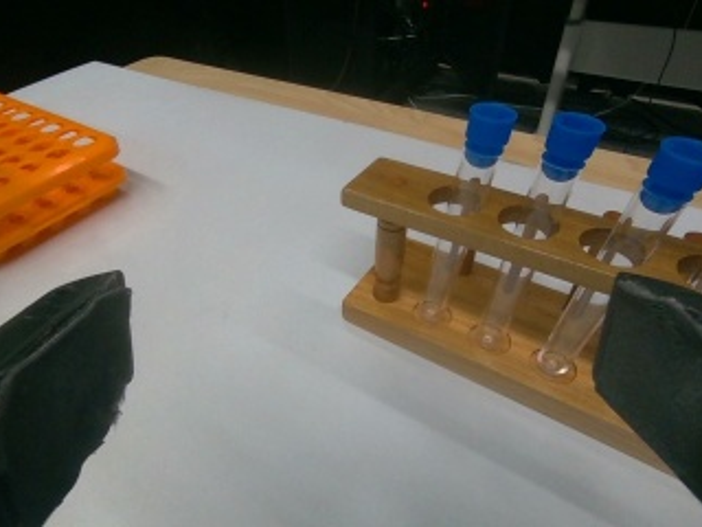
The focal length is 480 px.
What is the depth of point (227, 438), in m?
0.215
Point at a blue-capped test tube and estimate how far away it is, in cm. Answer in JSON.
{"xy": [575, 130], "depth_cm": 15.5}
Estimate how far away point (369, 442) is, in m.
0.210
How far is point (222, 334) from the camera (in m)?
0.262
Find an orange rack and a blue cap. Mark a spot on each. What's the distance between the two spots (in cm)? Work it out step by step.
Orange rack: pixel (47, 174), depth ≈ 31.5 cm
Blue cap: pixel (687, 161), depth ≈ 13.6 cm
Gap across the image ≈ 28.6 cm
Depth gap = 31.5 - 13.6 = 17.9 cm
Straight-line distance = sqrt(gap across the image^2 + depth gap^2) = sqrt(28.6^2 + 17.9^2) = 33.7 cm
